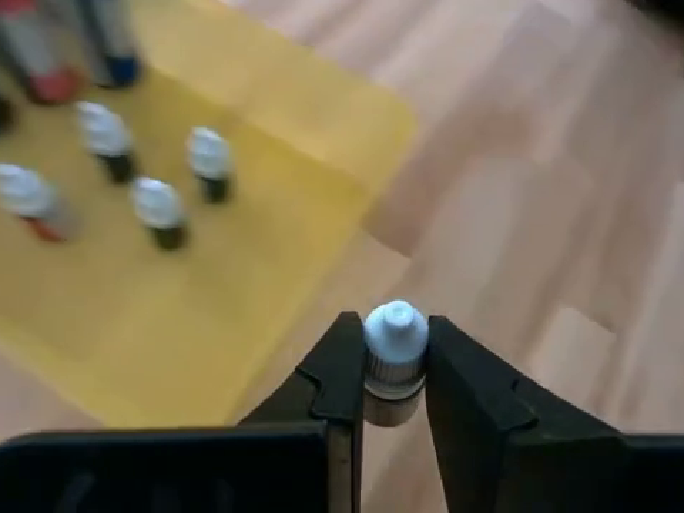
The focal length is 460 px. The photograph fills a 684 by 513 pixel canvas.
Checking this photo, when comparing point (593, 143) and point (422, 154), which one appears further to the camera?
point (593, 143)

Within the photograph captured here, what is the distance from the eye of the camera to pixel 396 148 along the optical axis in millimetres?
299

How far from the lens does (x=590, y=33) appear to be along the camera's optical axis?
1.257 ft

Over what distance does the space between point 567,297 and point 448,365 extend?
0.217 meters

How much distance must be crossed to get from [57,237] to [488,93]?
290 millimetres

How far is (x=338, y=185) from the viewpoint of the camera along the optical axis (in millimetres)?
279

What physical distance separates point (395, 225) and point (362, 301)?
53mm

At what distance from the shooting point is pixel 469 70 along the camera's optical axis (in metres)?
0.343

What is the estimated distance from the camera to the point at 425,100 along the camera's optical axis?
323 millimetres

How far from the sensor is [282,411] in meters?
0.064

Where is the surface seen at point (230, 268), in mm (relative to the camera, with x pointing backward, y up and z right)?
(-247, -6, -59)

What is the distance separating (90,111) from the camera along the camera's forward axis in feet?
0.737

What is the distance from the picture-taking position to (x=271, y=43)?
0.328m

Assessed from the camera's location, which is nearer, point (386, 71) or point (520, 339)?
point (520, 339)

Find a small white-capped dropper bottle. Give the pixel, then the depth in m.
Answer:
(394, 349), 0.091 m

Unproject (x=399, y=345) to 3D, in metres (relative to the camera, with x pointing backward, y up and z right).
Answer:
(-0.091, -0.018, 0.011)

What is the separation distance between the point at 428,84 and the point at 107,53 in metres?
0.205

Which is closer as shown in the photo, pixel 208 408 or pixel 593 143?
pixel 208 408
